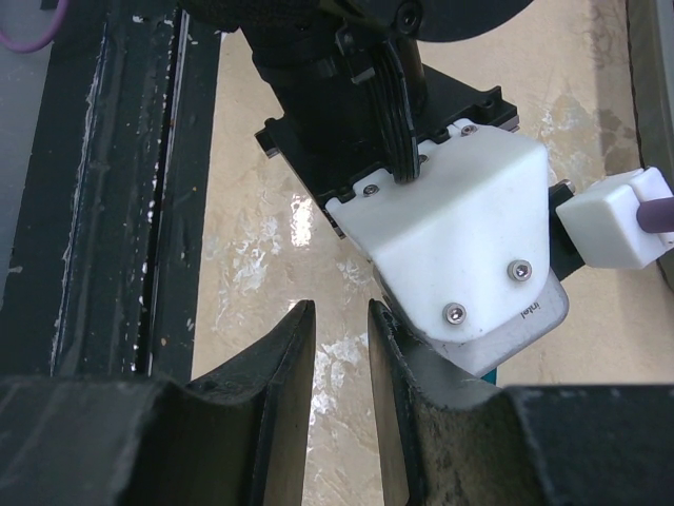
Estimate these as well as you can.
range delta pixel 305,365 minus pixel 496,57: -192 millimetres.
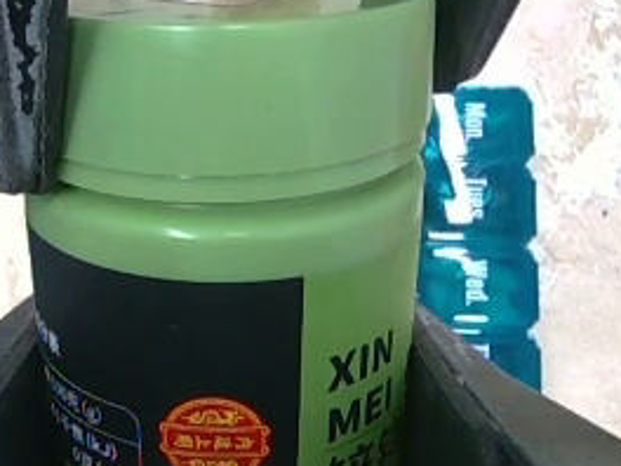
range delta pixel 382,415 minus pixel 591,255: -222 millimetres.
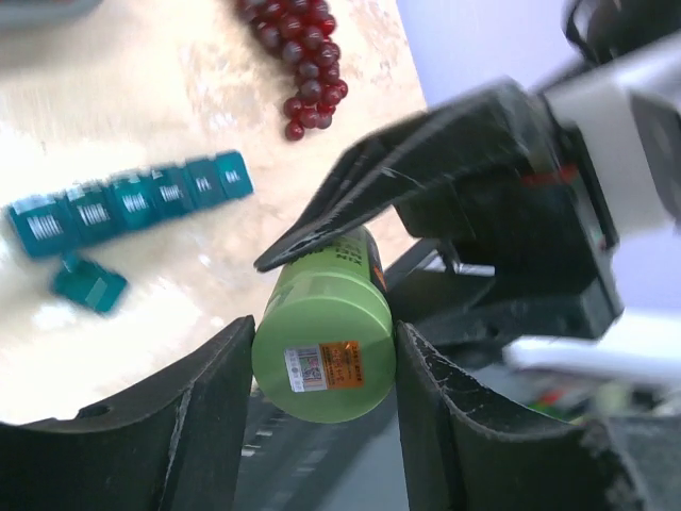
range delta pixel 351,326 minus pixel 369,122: -396 millimetres.
